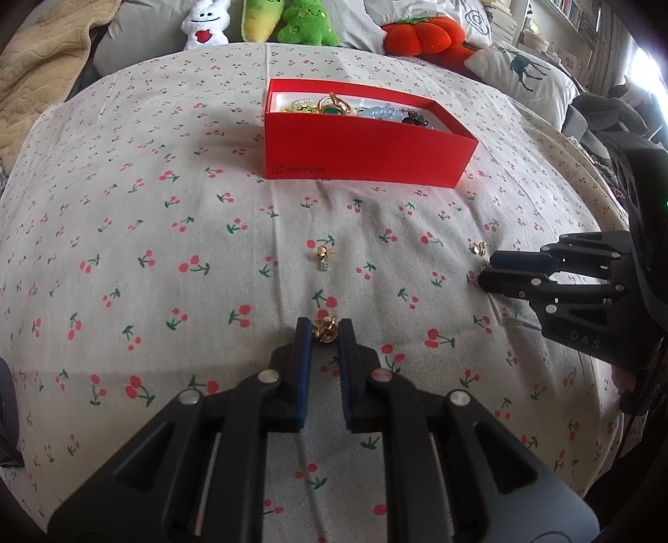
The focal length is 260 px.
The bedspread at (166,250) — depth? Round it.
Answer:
~13 centimeters
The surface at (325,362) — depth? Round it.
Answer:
~11 centimeters
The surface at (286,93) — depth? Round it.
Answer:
~20 centimeters
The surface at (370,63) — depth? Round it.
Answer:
~37 centimeters
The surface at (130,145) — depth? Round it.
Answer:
~20 centimeters
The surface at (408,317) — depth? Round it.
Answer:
~13 centimeters
